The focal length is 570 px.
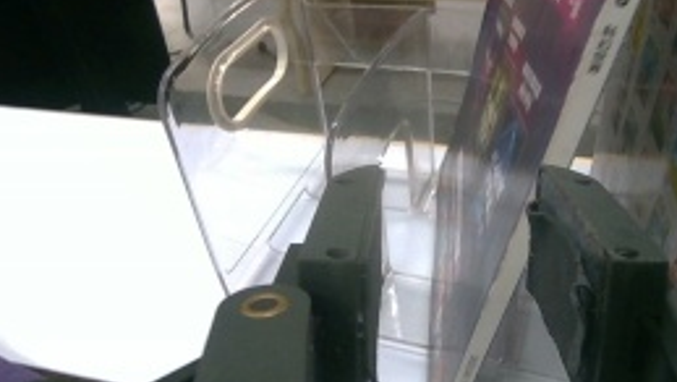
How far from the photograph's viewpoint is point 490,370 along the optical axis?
0.886ft

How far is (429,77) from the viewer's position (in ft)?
1.14

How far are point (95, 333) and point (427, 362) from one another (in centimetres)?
18.4

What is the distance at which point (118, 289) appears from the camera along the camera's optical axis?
0.36 m

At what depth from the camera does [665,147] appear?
20.5cm

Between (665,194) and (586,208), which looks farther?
(665,194)

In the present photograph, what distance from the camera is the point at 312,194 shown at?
39.4 centimetres

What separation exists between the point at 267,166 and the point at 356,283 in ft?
0.90

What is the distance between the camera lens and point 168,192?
0.43 metres

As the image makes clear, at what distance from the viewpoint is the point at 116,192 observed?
0.44 metres

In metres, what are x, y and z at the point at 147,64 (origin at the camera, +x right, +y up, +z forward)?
(-0.491, 0.333, 1.542)

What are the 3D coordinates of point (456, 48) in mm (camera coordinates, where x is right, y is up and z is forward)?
(71, 85, 331)

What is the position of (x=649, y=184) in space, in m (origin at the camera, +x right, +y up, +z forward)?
(0.128, 0.003, 0.220)

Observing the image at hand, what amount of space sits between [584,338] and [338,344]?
3.4cm

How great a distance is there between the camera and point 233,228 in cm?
31.8

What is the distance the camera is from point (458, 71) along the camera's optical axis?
0.34 meters

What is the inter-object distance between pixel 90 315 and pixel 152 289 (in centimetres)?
3.5

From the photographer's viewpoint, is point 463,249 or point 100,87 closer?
point 463,249

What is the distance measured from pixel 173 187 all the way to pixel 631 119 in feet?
1.04

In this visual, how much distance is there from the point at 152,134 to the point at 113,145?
0.03 m

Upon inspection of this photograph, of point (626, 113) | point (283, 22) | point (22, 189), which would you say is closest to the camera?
point (626, 113)

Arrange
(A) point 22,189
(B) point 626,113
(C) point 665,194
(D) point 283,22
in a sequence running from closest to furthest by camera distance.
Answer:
(C) point 665,194 < (B) point 626,113 < (D) point 283,22 < (A) point 22,189
